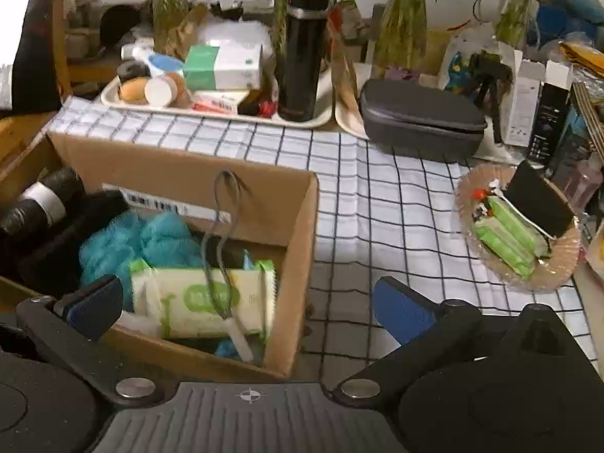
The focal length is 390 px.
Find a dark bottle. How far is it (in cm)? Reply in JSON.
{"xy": [313, 0], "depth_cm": 50.7}
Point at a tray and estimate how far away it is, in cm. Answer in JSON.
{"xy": [111, 99], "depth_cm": 68.3}
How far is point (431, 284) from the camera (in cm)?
40.4
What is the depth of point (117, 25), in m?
1.019
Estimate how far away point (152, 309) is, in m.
0.262
